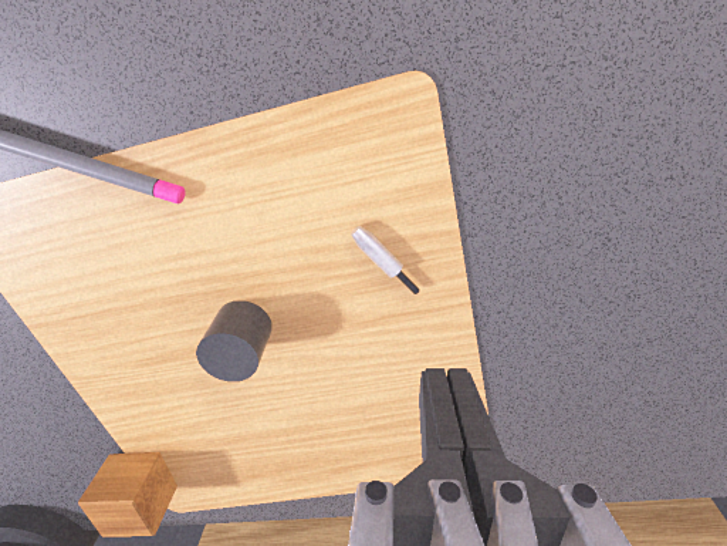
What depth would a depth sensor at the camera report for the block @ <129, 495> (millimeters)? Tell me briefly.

The block @ <129, 495> sits about 286 mm away.

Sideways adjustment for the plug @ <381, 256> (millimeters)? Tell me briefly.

16 mm to the left, approximately.

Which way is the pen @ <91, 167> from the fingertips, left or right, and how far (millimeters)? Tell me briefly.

Best guess: 155 mm to the left.

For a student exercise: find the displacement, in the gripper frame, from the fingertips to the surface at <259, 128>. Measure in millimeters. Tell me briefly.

Head 74 mm to the left, 58 mm up and 109 mm forward.

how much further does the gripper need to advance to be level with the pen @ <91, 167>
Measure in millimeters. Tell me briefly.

Estimated 104 mm.

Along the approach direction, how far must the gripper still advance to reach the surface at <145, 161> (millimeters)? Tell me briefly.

That'd be 112 mm.

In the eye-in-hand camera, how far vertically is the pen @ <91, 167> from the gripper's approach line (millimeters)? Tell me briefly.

Moving 41 mm up aligns it.

